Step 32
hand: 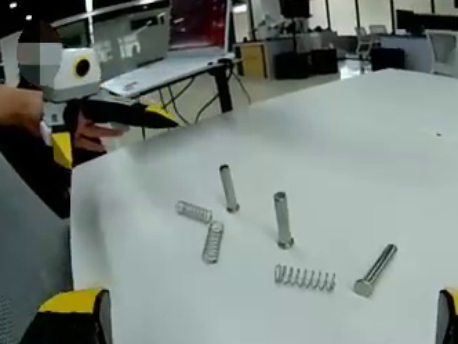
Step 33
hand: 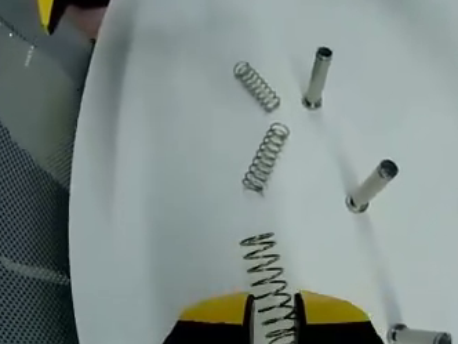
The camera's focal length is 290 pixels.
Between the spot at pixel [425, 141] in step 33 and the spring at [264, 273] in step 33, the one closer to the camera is the spring at [264, 273] in step 33.
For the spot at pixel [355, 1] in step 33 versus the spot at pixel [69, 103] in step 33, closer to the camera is the spot at pixel [69, 103] in step 33.
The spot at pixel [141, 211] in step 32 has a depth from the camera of 41.3 cm.
